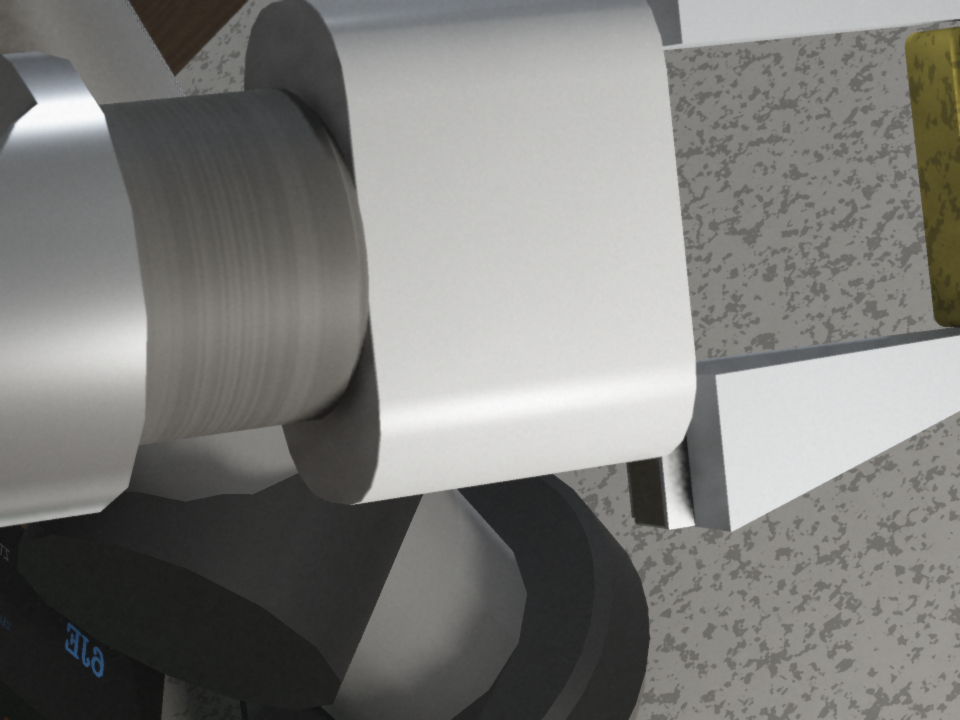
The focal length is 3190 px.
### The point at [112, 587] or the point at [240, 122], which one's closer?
The point at [240, 122]

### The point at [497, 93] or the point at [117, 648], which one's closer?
The point at [497, 93]

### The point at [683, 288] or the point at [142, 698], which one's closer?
The point at [683, 288]

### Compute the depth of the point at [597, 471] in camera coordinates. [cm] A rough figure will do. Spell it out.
One hundred two centimetres

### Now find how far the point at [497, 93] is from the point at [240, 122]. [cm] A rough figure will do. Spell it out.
Four centimetres

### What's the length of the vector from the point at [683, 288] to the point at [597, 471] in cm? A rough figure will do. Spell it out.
Forty-eight centimetres

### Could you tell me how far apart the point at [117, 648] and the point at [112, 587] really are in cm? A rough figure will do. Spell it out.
Five centimetres

